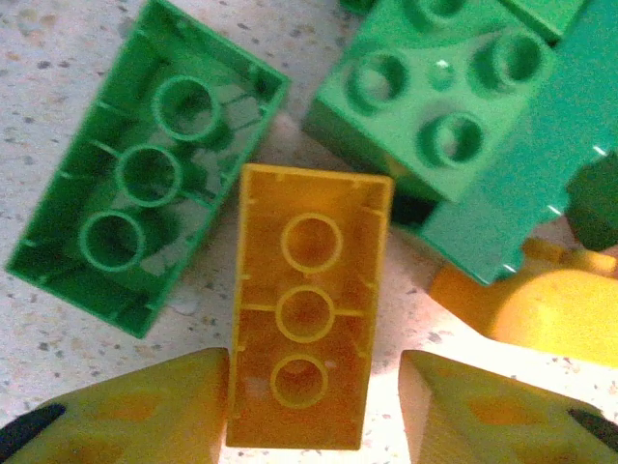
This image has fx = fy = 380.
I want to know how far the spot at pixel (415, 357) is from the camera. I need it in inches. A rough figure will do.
3 in.
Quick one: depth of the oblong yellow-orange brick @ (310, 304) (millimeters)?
81 mm.
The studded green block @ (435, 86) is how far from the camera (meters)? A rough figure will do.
0.06 m.
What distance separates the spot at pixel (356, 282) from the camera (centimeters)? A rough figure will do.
8 cm.
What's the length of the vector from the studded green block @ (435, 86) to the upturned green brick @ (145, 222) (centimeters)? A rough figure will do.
7 cm.
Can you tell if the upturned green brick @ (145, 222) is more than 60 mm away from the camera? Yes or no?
Yes.
